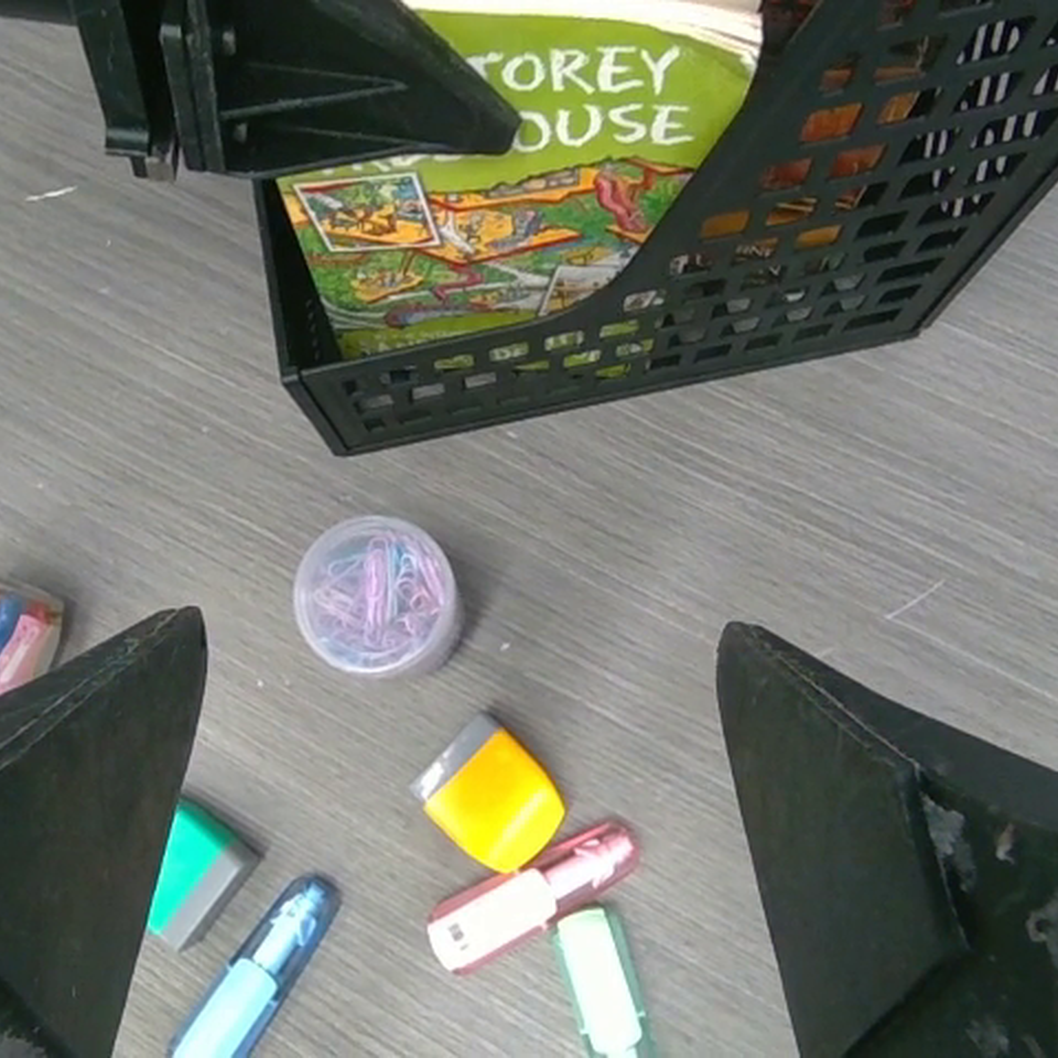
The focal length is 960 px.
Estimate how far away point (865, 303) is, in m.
0.36
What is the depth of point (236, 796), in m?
0.39
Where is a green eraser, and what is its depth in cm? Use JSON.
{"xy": [210, 860], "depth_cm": 36.4}
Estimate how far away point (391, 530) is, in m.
0.36
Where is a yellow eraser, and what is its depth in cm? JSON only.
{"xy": [490, 799], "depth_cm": 36.0}
